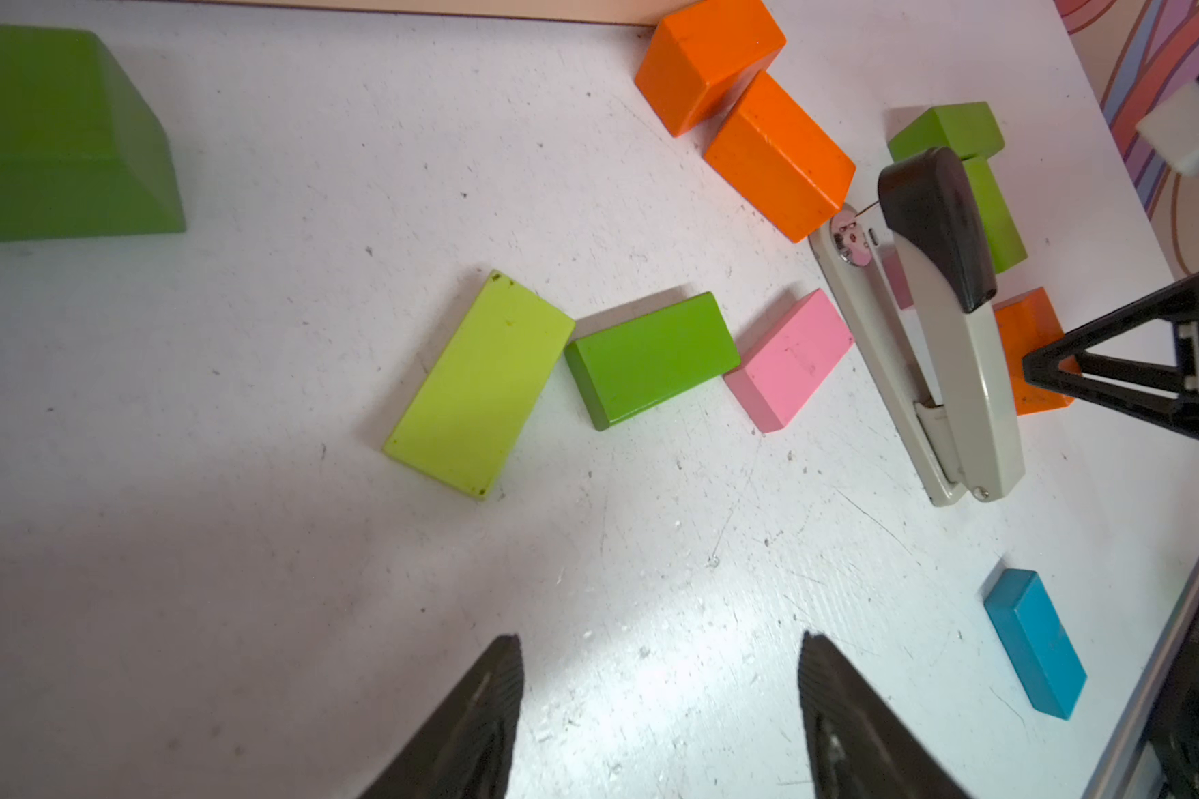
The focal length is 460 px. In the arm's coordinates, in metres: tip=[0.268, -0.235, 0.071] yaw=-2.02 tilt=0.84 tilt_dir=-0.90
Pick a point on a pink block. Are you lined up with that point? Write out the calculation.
Pink block: pixel (787, 359)
Going straight down, the gripper lands at: (577, 618)
Offset right in the picture: about 0.076 m
Offset up in the picture: about 0.088 m
Picture right, in the arm's axes = (cos(yaw), sin(yaw)) = (cos(-2.02), sin(-2.02)) = (-0.434, -0.901)
Picture up, in the arm's axes = (-sin(yaw), cos(yaw)) = (0.901, -0.434)
Move = offset right * picture right + offset up * picture up = 0.076 * (-0.434, -0.901) + 0.088 * (0.901, -0.434) = (0.046, -0.107) m
Goal = tip + move = (0.268, -0.235) + (0.046, -0.107) = (0.314, -0.342) m
Distance to move = sqrt(0.046^2 + (-0.107)^2) = 0.116 m
Lined up (within 0.02 m)? 0.116 >= 0.02, so no
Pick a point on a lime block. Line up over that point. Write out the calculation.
Lime block: pixel (480, 384)
Going straight down, the gripper lands at: (577, 618)
Offset right in the picture: about -0.038 m
Offset up in the picture: about 0.064 m
Picture right, in the arm's axes = (cos(yaw), sin(yaw)) = (cos(-2.02), sin(-2.02)) = (-0.434, -0.901)
Picture up, in the arm's axes = (-sin(yaw), cos(yaw)) = (0.901, -0.434)
Move = offset right * picture right + offset up * picture up = -0.038 * (-0.434, -0.901) + 0.064 * (0.901, -0.434) = (0.074, 0.006) m
Goal = tip + move = (0.268, -0.235) + (0.074, 0.006) = (0.342, -0.229) m
Distance to move = sqrt(0.074^2 + 0.006^2) = 0.074 m
Lined up before the move (within 0.02 m)? 0.074 >= 0.02, so no
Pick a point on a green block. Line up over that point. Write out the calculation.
Green block: pixel (654, 359)
Going straight down, the gripper lands at: (577, 618)
Offset right in the picture: about 0.017 m
Offset up in the picture: about 0.079 m
Picture right, in the arm's axes = (cos(yaw), sin(yaw)) = (cos(-2.02), sin(-2.02)) = (-0.434, -0.901)
Picture up, in the arm's axes = (-sin(yaw), cos(yaw)) = (0.901, -0.434)
Move = offset right * picture right + offset up * picture up = 0.017 * (-0.434, -0.901) + 0.079 * (0.901, -0.434) = (0.064, -0.050) m
Goal = tip + move = (0.268, -0.235) + (0.064, -0.050) = (0.332, -0.285) m
Distance to move = sqrt(0.064^2 + (-0.050)^2) = 0.081 m
Lined up before the move (within 0.02 m)? 0.081 >= 0.02, so no
